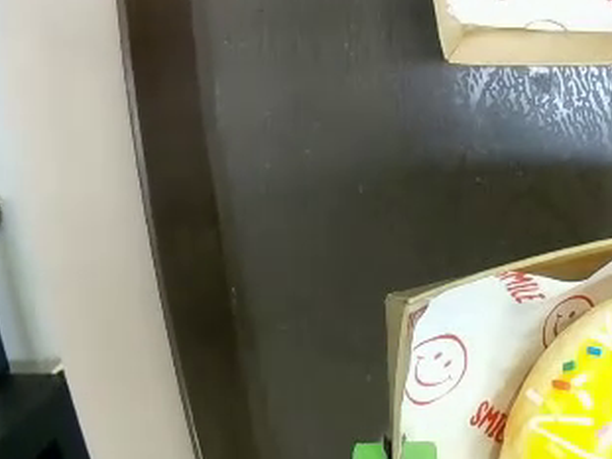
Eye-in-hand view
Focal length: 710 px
pixel (481, 339) depth from viewpoint:
16.5 cm
depth to pixel (132, 95):
24.1 cm
est. distance pixel (304, 64) to pixel (384, 24):
3.2 cm
which farther pixel (520, 432) vs pixel (304, 64):
pixel (304, 64)
farther from viewpoint pixel (384, 24) vs pixel (317, 458):
pixel (317, 458)
camera depth of pixel (115, 160):
27.9 cm
Euclidean pixel (481, 339)–pixel (317, 458):
15.1 cm
pixel (520, 432) ↔ pixel (115, 160) distance:
19.0 cm
